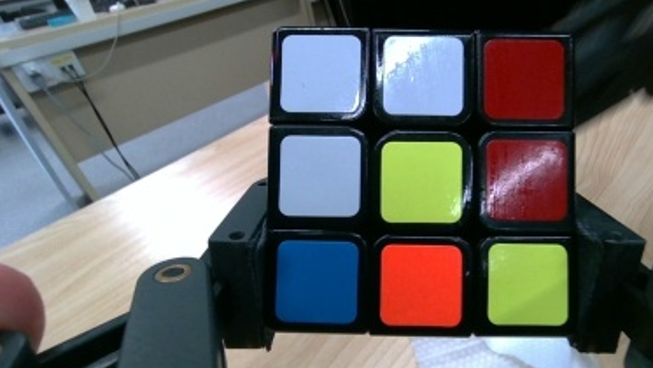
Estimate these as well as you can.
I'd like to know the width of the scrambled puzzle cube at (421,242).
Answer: roughly 2.4 inches
